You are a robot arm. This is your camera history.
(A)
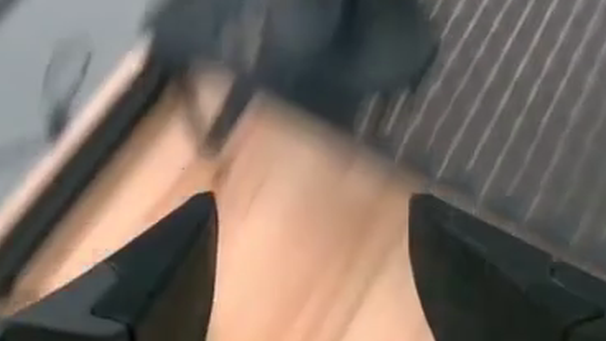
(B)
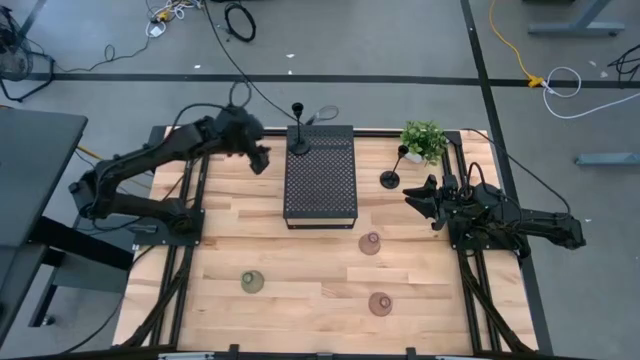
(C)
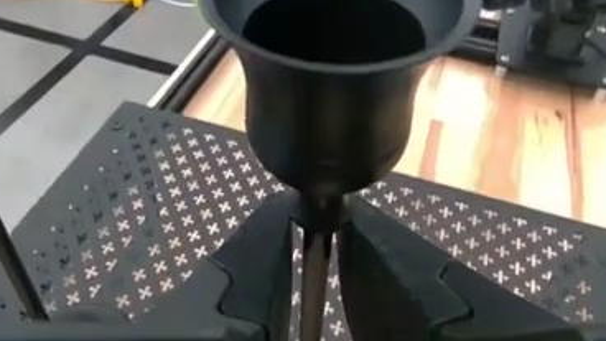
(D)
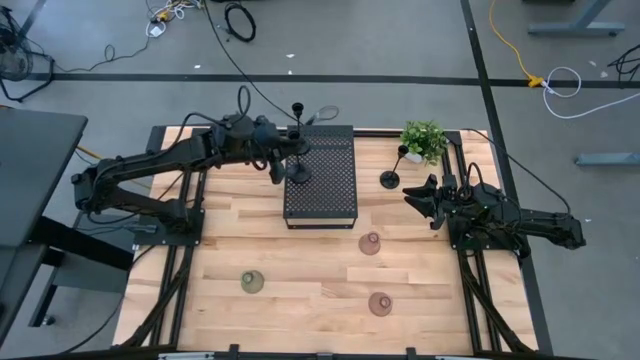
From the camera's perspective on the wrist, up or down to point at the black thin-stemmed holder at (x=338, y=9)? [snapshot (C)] Up.
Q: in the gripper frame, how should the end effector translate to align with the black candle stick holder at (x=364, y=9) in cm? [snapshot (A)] 2.5 centimetres right; 2.9 centimetres up.
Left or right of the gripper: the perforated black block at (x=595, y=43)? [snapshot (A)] Right.
